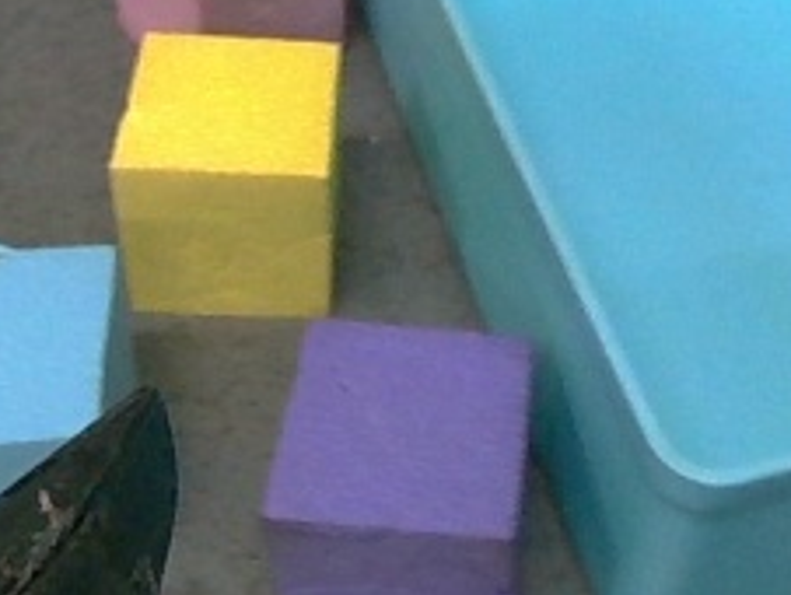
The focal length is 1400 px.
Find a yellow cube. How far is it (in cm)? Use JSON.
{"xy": [222, 169], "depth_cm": 37.1}
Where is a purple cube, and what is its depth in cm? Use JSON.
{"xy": [400, 467], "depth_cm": 31.4}
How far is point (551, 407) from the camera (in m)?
0.355
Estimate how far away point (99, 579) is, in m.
0.087
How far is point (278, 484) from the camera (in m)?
0.308
